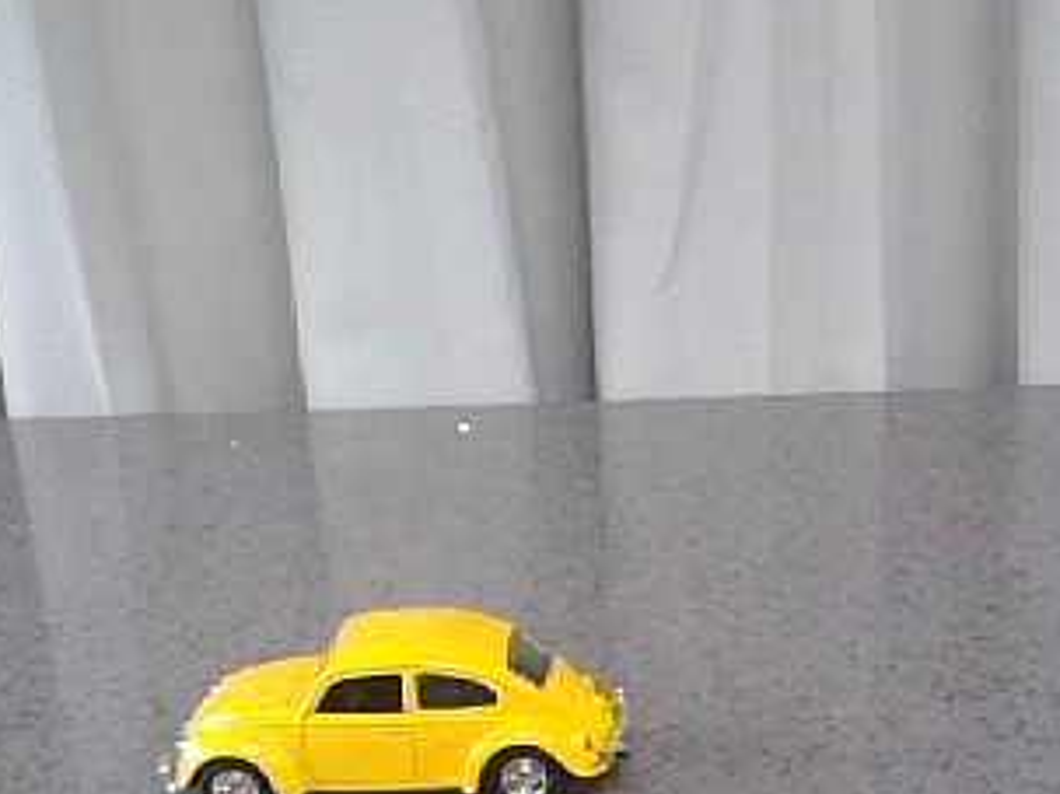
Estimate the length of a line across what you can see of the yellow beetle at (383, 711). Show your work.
Physical size ≈ 10.3 cm
Endpoints: (192, 719), (625, 703)
Size in the image = √((625 - 192)² + (719 - 703)²) = 433 px
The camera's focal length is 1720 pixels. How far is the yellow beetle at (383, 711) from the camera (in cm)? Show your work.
Depth = focal length × physical size / size in the image = 1720 × 10.3 / 433 = 40.9 cm
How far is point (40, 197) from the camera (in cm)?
70.8
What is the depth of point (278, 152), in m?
0.705
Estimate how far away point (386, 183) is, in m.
0.700
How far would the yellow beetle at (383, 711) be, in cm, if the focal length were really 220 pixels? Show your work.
Depth = focal length × physical size / size in the image = 220 × 10.3 / 433 = 5.2 cm
